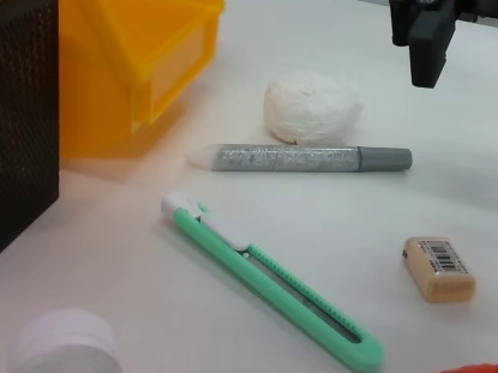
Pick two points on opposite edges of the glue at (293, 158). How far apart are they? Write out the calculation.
Real size ~ 12.8 cm
Edge pixels: (190, 158), (412, 158)
Apparent size = 412 - 190 = 222 px
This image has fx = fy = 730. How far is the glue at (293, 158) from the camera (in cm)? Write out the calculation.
Distance from the camera = focal length * real size / apparent size = 730 * 12.8 / 222 = 42.1 cm
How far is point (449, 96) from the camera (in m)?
0.548
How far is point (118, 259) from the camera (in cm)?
32.3
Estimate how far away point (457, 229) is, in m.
0.384
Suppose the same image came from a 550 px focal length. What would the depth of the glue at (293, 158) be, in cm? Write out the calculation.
Distance from the camera = focal length * real size / apparent size = 550 * 12.8 / 222 = 31.7 cm
